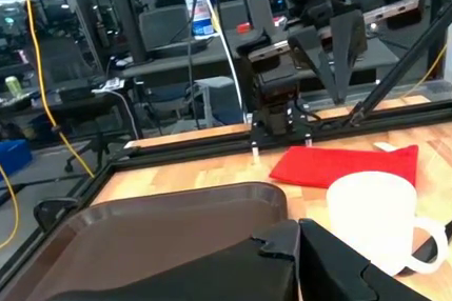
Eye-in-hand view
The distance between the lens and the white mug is 35.3 cm.
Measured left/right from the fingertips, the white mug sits 10.9 cm right.
